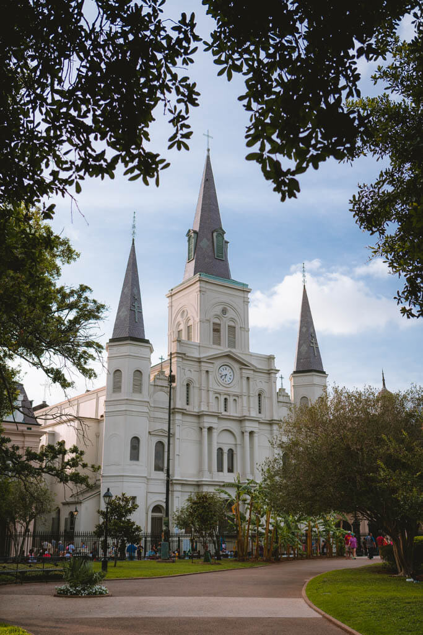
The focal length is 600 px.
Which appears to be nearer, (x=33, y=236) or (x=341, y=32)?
(x=341, y=32)

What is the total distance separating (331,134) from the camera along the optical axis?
5.69 meters

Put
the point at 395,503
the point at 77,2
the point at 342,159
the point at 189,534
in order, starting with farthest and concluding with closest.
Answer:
the point at 189,534, the point at 395,503, the point at 77,2, the point at 342,159

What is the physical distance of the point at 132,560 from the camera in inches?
1368

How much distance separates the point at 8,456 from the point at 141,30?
13.4 m

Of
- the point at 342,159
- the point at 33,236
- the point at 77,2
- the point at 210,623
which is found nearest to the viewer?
the point at 342,159

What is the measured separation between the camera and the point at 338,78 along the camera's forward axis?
6.06m

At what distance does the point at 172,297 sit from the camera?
189 ft

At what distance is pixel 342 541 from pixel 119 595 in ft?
89.9

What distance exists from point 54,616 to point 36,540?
35.7 metres

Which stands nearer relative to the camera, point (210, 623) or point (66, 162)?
point (66, 162)

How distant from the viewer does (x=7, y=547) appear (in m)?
37.4

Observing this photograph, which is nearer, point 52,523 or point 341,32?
point 341,32

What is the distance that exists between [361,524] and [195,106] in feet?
195

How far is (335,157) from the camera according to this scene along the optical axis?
226 inches

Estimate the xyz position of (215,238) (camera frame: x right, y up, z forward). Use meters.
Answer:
(0.42, 7.72, 58.38)

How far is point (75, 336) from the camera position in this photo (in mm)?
14383

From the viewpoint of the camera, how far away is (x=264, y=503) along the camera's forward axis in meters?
34.5

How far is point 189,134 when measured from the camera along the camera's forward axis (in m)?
7.57

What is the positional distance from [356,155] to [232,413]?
4250 cm

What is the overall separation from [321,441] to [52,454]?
31.7 feet

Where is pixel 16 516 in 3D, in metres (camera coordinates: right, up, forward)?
(-11.47, -11.67, 35.09)

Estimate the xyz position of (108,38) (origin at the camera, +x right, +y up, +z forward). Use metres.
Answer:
(-1.25, 3.38, 7.22)
